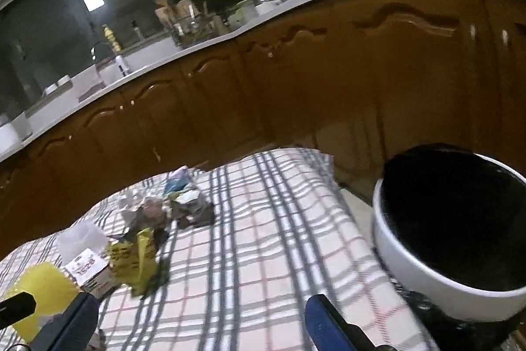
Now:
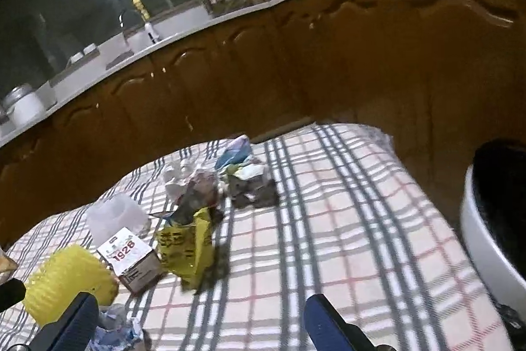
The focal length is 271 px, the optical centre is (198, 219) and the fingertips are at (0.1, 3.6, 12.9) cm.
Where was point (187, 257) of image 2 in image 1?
[134, 268]
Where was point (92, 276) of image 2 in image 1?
[61, 289]
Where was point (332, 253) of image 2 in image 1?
[251, 259]
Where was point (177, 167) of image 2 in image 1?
[129, 196]
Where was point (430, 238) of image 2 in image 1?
[338, 240]
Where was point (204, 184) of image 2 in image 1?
[152, 209]
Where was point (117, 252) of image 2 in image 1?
[80, 268]
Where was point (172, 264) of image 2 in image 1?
[121, 274]
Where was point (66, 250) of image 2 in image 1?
[40, 269]
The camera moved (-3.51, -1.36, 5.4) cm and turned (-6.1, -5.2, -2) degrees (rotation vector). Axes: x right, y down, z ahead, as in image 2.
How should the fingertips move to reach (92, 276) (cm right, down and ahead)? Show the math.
In image 1: (61, 289)
Lens distortion: too large to triangulate
Depth ≈ 26.4 cm
Right of the camera ≈ -11.2 cm
Down from the camera ≈ 6.0 cm
Offset = (right, down, depth) − fingertips = (-11.2, 6.0, 26.4) − (0.1, 3.6, 12.9) = (-11.3, 2.4, 13.5) cm
Between the fingers? no
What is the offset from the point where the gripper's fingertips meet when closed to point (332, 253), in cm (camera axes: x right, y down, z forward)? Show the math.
In image 1: (251, 259)
Lens distortion: too large to triangulate
Depth ≈ 19.9 cm
Right of the camera ≈ 10.8 cm
Down from the camera ≈ 2.7 cm
Offset = (right, down, depth) − fingertips = (10.8, 2.7, 19.9) − (0.1, 3.6, 12.9) = (10.7, -0.9, 7.0) cm
Between the fingers? no
